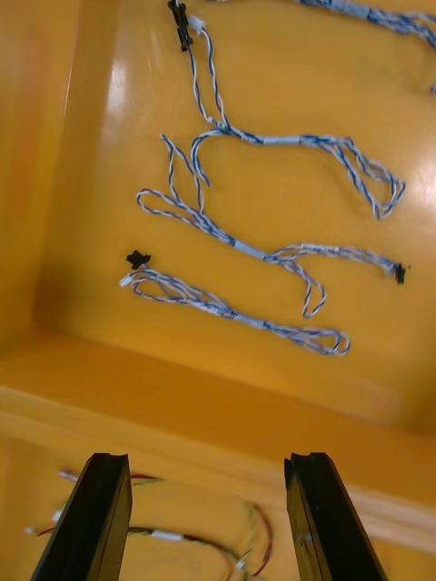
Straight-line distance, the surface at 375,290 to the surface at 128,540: 0.28m.
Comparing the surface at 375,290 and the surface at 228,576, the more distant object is the surface at 228,576.
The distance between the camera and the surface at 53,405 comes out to 0.19m.
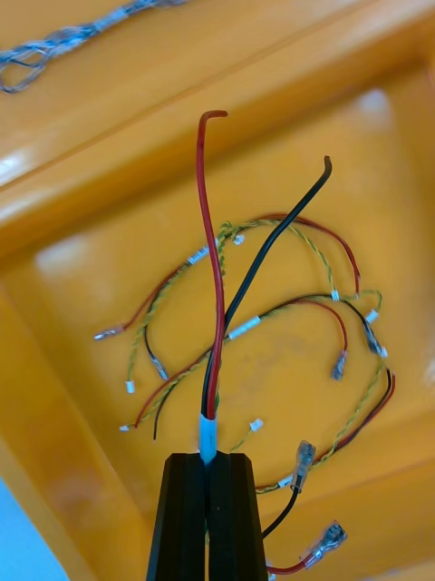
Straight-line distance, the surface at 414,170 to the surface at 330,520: 0.26m.
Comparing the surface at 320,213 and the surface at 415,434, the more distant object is the surface at 415,434.
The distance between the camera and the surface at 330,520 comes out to 0.27m.
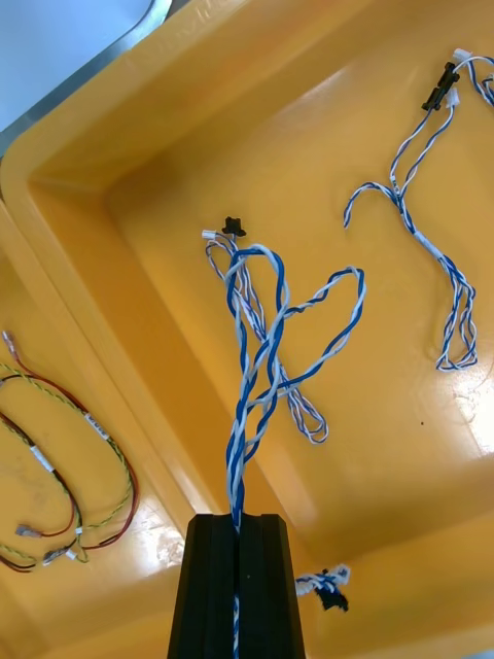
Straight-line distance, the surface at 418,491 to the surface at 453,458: 0.03m.
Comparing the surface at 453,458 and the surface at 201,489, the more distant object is the surface at 453,458.
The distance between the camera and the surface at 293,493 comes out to 0.28m.
